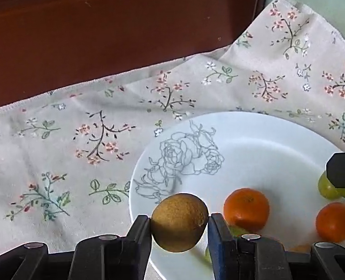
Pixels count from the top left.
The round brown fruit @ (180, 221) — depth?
13.9 centimetres
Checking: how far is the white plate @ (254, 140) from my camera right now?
30.2 centimetres
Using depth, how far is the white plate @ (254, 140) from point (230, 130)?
2.4 centimetres
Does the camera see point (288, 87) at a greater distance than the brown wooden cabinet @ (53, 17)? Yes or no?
yes
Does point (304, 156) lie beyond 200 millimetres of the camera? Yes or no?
yes
